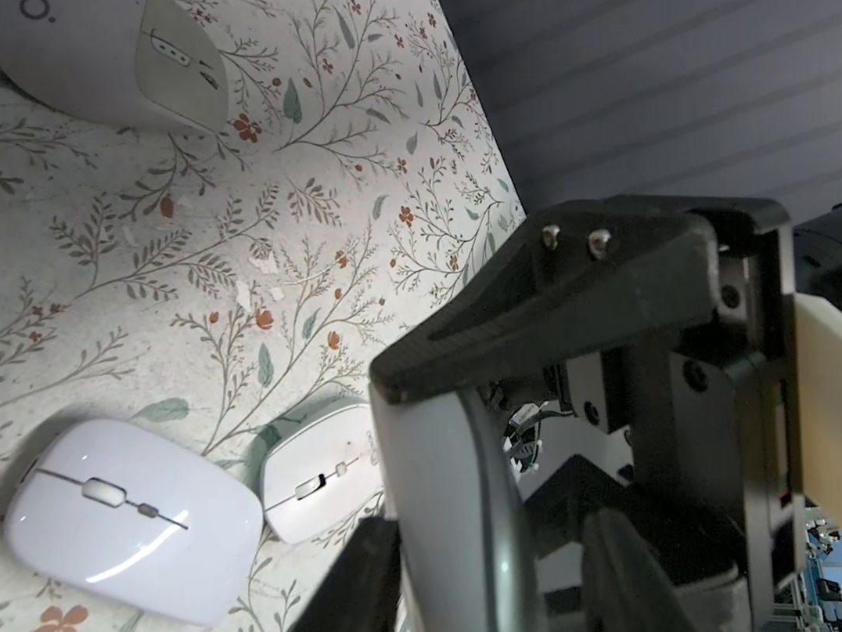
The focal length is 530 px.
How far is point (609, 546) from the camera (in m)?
0.08
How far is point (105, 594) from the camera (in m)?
0.20
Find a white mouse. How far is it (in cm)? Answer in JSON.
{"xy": [128, 518], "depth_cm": 21.2}
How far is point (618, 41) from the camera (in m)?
0.66
